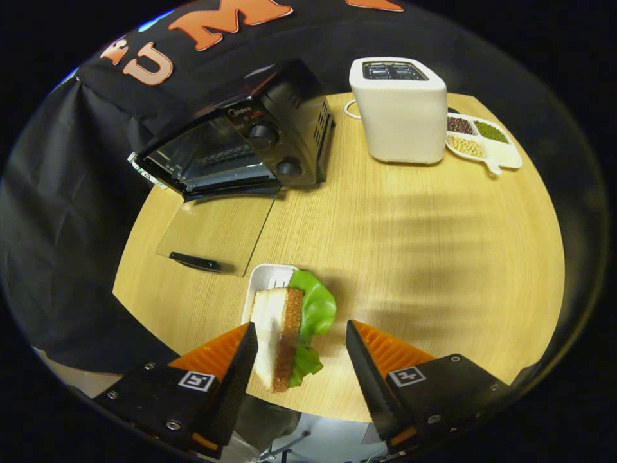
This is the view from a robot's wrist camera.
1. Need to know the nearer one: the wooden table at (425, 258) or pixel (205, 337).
the wooden table at (425, 258)
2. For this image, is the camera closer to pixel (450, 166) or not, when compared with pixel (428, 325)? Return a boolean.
false
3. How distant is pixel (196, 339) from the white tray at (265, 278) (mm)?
~191 mm
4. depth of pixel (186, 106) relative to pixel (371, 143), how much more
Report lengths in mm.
~347 mm
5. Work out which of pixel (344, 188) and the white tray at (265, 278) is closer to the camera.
the white tray at (265, 278)
